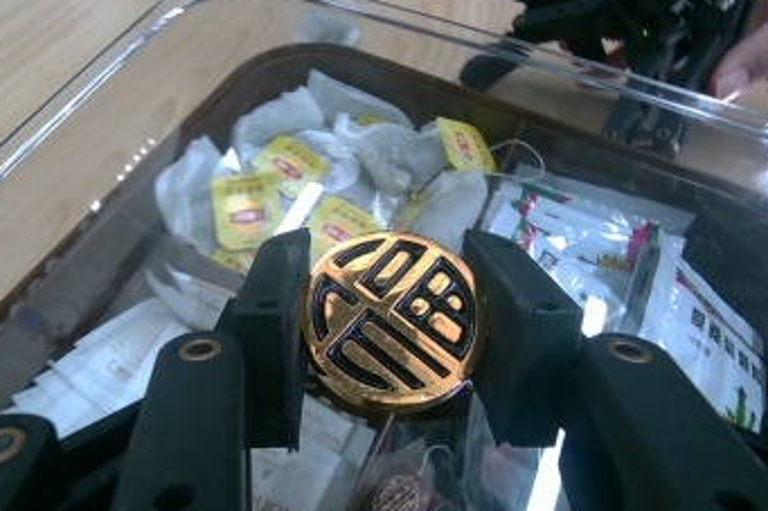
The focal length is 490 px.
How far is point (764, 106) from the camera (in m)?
0.319
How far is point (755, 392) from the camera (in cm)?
17.2
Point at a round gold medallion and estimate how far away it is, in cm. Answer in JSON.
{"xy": [395, 334], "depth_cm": 9.2}
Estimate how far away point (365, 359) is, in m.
0.090
